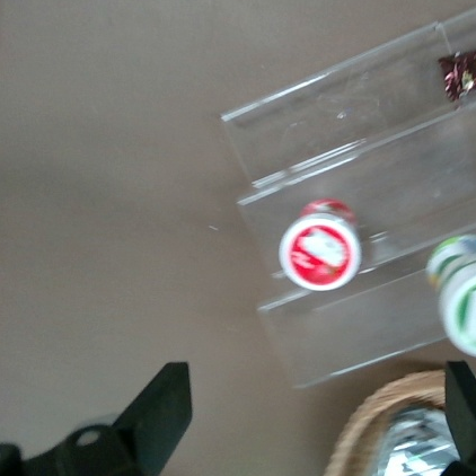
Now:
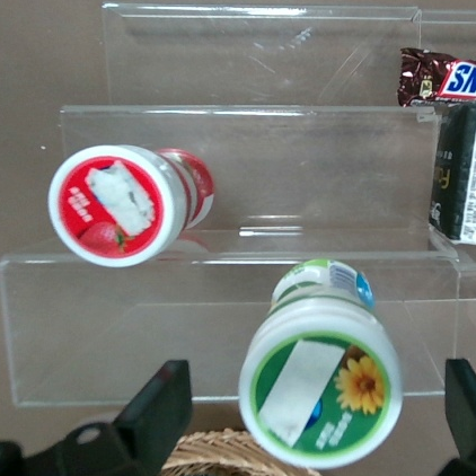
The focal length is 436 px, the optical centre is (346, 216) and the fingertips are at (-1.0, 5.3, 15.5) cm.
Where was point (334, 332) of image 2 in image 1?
out of view
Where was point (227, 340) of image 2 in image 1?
[407, 308]
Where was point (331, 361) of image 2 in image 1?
out of view
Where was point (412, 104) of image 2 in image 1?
[460, 97]
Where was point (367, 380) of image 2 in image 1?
out of view
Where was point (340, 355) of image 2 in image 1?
out of view
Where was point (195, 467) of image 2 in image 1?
[399, 404]
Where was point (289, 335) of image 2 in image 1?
[464, 291]
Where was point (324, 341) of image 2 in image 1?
out of view
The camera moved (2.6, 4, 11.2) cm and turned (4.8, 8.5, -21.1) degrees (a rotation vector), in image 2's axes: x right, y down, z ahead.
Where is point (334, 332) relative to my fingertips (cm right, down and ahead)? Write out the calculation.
Same point in image 1: out of view, so can't triangulate
Depth ≈ 13.6 cm
Right of the camera = (x - centre x) * depth / focal length = (334 - 346) * 13.6 / 436 = -0.4 cm
Down from the camera = (y - centre y) * depth / focal length = (332 - 216) * 13.6 / 436 = 3.6 cm
Offset = (right, down, depth) - fingertips = (-0.4, 3.6, 13.6) - (-1.0, 5.3, 15.5) = (0.6, -1.7, -1.9) cm
If I closed now, would that point be between the fingertips? no
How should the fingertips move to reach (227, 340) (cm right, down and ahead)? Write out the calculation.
Same point in image 1: (407, 308)
Lens distortion: small
With the camera's turn undone = (407, 308) rotated by (-4.8, -8.5, 21.1) degrees = (299, 350)
Shift in x = 299 - 227 = 72 px
Pixels from centre = 299 - 346 = -47 px
Depth = (focal length * move right - pixels from centre * move ahead) / shift = (436 * 2.6 - (-47) * 11.2) / 72 = (1133.6 - (-526.4)) / 72 = 1660 / 72 = 23.1 cm
Right of the camera = (x - centre x) * depth / focal length = (227 - 346) * 23.1 / 436 = -6.3 cm
Down from the camera = (y - centre y) * depth / focal length = (340 - 216) * 23.1 / 436 = 6.6 cm
Offset = (right, down, depth) - fingertips = (-6.3, 6.6, 23.1) - (-1.0, 5.3, 15.5) = (-5.3, 1.3, 7.6) cm
If I closed now, would that point be between the fingertips? no
